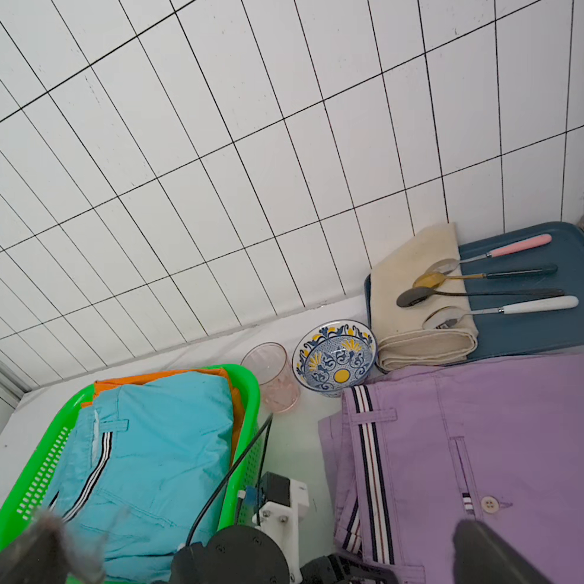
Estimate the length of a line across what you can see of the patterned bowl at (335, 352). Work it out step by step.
Physical size ≈ 12.0 cm
Edge pixels: (298, 379), (372, 335)
Apparent size = sqrt((372 - 298)^2 + (379 - 335)^2) = 86 px
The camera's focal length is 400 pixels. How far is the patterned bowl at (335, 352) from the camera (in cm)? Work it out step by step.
Distance = focal length * physical size / apparent size = 400 * 12.0 / 86 = 55.8 cm
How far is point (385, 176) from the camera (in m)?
0.589
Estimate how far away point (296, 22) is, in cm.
47.7
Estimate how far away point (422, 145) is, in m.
0.556
